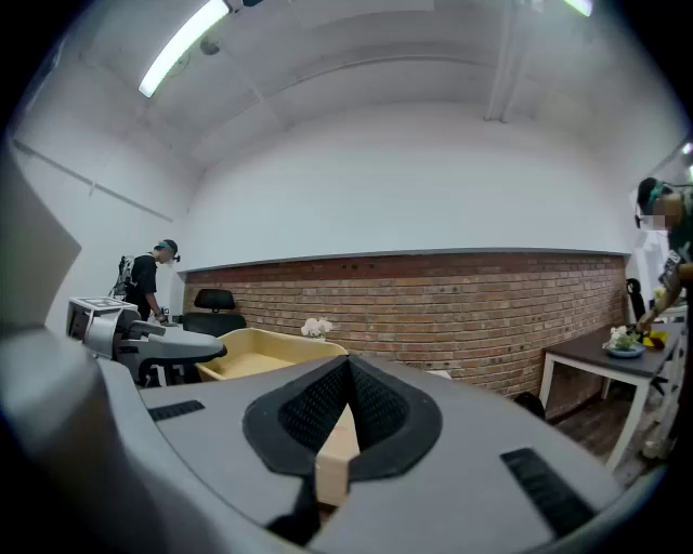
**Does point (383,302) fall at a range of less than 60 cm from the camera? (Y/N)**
N.

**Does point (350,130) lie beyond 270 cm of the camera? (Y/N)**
N.

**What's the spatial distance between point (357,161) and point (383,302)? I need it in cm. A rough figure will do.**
Around 102 cm.

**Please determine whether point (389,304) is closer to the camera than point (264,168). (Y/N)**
Y.

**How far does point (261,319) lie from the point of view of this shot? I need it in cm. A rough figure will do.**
Around 128 cm.

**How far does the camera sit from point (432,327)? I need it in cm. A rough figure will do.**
Around 94 cm.

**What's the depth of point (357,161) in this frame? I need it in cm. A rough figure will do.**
Around 106 cm.

